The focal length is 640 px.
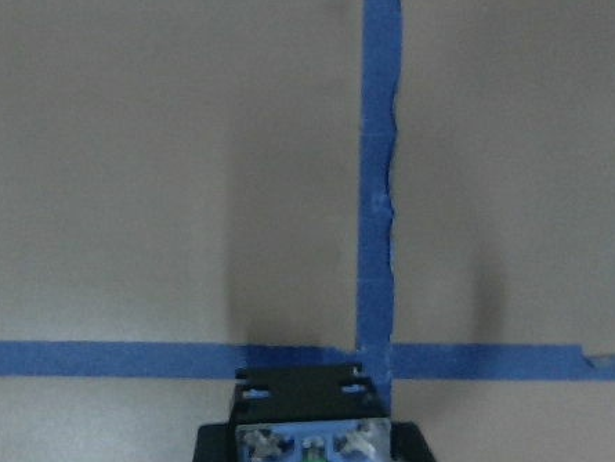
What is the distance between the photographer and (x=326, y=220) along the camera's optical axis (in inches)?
6.58

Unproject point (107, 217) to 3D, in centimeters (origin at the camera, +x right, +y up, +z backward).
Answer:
(-5.3, 0.3, -16.5)

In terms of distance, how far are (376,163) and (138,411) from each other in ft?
0.301

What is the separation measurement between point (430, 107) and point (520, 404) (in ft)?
0.268

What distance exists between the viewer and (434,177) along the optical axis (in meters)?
0.167

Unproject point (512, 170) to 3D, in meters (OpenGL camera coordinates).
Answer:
(0.052, 0.015, -0.167)

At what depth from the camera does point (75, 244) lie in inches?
6.53

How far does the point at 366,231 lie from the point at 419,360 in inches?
1.46

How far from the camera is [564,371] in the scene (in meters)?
0.174

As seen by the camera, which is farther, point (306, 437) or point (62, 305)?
point (62, 305)

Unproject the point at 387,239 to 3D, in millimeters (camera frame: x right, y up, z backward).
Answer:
(21, -2, -168)

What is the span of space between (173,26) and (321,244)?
67mm

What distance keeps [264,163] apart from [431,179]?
0.043 m

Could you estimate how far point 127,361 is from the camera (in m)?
0.170

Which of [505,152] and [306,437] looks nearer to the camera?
[306,437]

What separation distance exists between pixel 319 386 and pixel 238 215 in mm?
48

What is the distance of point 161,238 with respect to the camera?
0.166 metres

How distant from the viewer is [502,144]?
16.6cm

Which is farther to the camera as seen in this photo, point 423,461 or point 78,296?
point 78,296

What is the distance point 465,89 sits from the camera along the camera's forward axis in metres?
0.164

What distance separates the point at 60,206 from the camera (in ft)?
0.540
